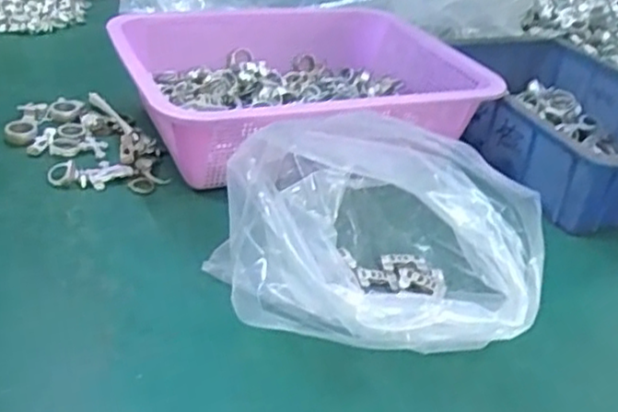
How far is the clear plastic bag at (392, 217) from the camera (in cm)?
40.2
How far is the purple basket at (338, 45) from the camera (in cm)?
62.1
